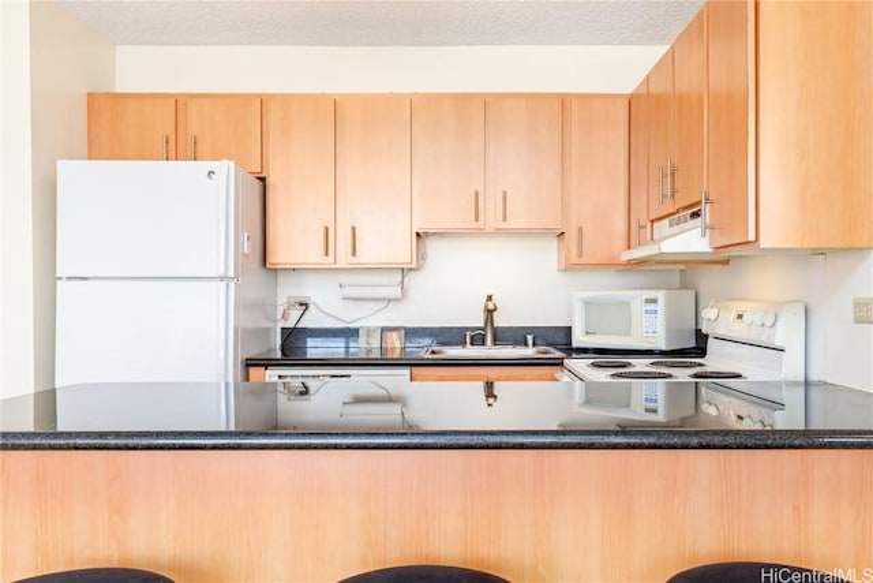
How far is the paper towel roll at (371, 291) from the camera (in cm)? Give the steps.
Endpoints: (339, 292), (403, 292)
True size ≈ 34.1 cm
Apparent size = 403 - 339 = 64 px
Focal length ≈ 570 px
Distance = focal length × true size / apparent size = 570 × 34.1 / 64 = 303.7 cm
